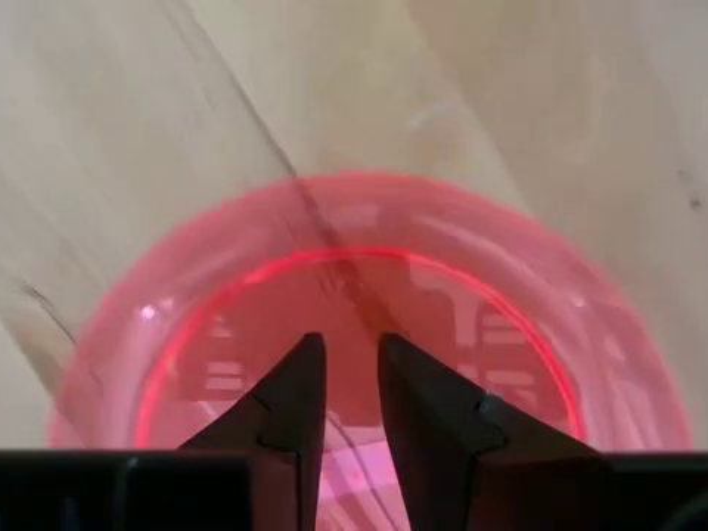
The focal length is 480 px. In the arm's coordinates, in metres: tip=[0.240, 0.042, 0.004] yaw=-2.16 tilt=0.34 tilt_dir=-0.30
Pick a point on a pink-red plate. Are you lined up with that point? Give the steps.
Pink-red plate: pixel (434, 297)
Spot straight below the gripper: (360, 330)
Gap right in the picture ≈ 0.020 m
Gap up in the picture ≈ 0.010 m
Picture right, in the arm's axes = (cos(yaw), sin(yaw)) = (cos(-2.16), sin(-2.16)) = (-0.556, -0.831)
Picture up, in the arm's axes = (-sin(yaw), cos(yaw)) = (0.831, -0.556)
Move = gap right × picture right + gap up × picture up = 0.020 × (-0.556, -0.831) + 0.010 × (0.831, -0.556) = (-0.003, -0.022) m
Target = tip + move = (0.240, 0.042) + (-0.003, -0.022) = (0.237, 0.020) m
Distance to move = √((-0.003)² + (-0.022)²) = 0.022 m
Lined up (within 0.02 m)? 0.022 ≥ 0.02, so no
